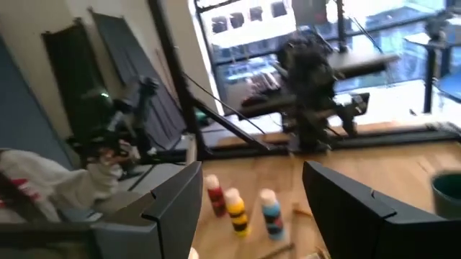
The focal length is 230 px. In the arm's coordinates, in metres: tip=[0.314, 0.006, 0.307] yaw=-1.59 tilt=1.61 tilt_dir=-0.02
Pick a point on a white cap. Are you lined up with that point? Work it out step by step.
White cap: pixel (268, 196)
Going straight down, the gripper lands: below the picture
Error right in the picture ≈ 0.004 m
Error up in the picture ≈ 0.263 m
Picture right, in the arm's axes = (cos(yaw), sin(yaw)) = (cos(-1.59), sin(-1.59)) = (-0.019, -1.000)
Picture up, in the arm's axes = (-sin(yaw), cos(yaw)) = (1.000, -0.019)
Move = error right * picture right + error up * picture up = 0.004 * (-0.019, -1.000) + 0.263 * (1.000, -0.019) = (0.263, -0.009) m
Target = tip + move = (0.314, 0.006) + (0.263, -0.009) = (0.577, -0.003) m
Length of the move = sqrt(0.263^2 + (-0.009)^2) = 0.263 m
Lined up (within 0.02 m)? 0.263 >= 0.02, so no
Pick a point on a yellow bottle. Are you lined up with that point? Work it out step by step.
Yellow bottle: pixel (234, 201)
Going straight down, the gripper lands: below the picture
Error right in the picture ≈ -0.062 m
Error up in the picture ≈ 0.286 m
Picture right, in the arm's axes = (cos(yaw), sin(yaw)) = (cos(-1.59), sin(-1.59)) = (-0.019, -1.000)
Picture up, in the arm's axes = (-sin(yaw), cos(yaw)) = (1.000, -0.019)
Move = error right * picture right + error up * picture up = -0.062 * (-0.019, -1.000) + 0.286 * (1.000, -0.019) = (0.287, 0.057) m
Target = tip + move = (0.314, 0.006) + (0.287, 0.057) = (0.601, 0.063) m
Length of the move = sqrt(0.287^2 + 0.057^2) = 0.293 m
Lined up (within 0.02 m)? 0.293 >= 0.02, so no
